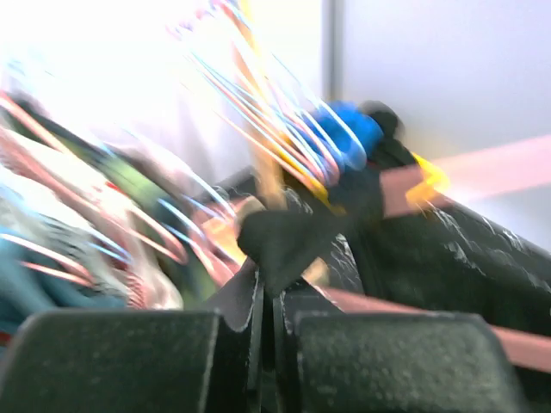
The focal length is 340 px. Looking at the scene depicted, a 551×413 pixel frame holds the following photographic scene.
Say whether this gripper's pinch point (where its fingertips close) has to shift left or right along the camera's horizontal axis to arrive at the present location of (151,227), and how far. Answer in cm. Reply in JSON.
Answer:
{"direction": "left", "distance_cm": 10.4}

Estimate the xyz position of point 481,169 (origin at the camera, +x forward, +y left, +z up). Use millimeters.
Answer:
(687, -423, 82)

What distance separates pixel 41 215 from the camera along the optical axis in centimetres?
28.1

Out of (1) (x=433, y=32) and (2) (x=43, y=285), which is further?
(1) (x=433, y=32)

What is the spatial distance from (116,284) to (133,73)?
15.81 inches

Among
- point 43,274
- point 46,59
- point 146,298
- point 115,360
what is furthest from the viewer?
point 46,59

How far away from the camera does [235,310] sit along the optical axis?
0.257 feet

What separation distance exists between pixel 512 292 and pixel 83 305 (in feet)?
2.197

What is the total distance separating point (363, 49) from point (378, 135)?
0.235 metres

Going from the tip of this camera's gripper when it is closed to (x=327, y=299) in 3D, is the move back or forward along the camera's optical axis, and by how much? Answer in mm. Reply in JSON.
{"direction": "back", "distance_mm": 63}

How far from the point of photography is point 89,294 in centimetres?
38.3

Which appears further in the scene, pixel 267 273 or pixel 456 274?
pixel 456 274

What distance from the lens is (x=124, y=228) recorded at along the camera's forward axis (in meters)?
0.302

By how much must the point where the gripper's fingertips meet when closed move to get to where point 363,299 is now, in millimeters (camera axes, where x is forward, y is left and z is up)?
(461, -161, -145)

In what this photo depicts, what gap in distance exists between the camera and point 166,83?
0.655 meters

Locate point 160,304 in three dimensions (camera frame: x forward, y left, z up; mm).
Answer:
(372, 129, -105)

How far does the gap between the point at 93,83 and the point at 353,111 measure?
1.623 ft

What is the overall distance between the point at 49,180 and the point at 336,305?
33.3 centimetres

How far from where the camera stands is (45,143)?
338 mm

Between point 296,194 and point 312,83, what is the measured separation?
1.063 ft

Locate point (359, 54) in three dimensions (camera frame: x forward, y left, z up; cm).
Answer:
(79.5, -19.7, 37.0)

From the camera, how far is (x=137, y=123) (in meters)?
0.661

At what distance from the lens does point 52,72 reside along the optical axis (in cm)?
52.4

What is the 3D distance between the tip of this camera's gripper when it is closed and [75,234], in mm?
239

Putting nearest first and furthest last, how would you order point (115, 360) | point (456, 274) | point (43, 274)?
point (115, 360)
point (43, 274)
point (456, 274)

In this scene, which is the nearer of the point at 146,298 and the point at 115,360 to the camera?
the point at 115,360

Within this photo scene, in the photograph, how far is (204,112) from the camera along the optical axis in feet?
2.442
